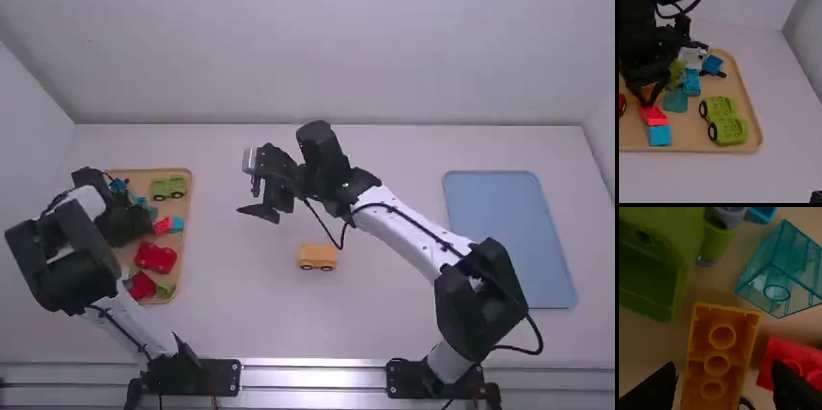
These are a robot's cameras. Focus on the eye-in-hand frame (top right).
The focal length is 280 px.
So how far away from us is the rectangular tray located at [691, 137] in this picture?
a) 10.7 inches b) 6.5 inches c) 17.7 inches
c

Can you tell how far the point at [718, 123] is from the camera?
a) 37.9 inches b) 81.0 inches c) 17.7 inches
c

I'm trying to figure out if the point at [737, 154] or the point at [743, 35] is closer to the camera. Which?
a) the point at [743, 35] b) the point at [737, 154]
b

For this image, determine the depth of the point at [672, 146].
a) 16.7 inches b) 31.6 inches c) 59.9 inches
a

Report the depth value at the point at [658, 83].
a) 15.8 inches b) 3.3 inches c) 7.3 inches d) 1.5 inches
a

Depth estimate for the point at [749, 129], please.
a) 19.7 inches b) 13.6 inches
a

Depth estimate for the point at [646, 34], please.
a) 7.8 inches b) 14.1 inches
b

